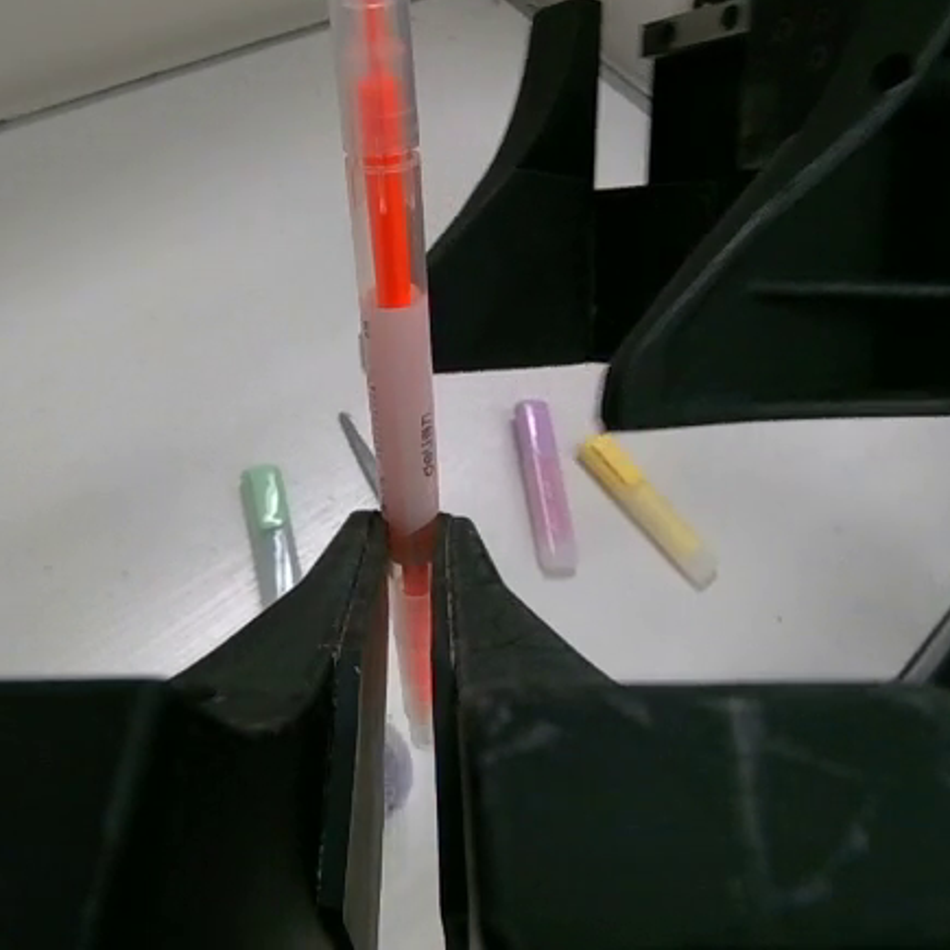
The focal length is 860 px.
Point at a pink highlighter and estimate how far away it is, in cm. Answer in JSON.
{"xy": [555, 540], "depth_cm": 53.0}
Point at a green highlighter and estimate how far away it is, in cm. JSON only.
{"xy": [263, 485], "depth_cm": 50.9}
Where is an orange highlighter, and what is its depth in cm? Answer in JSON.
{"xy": [370, 22], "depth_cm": 10.3}
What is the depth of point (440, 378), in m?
0.590
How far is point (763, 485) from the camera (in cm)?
59.2
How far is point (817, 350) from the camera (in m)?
0.157
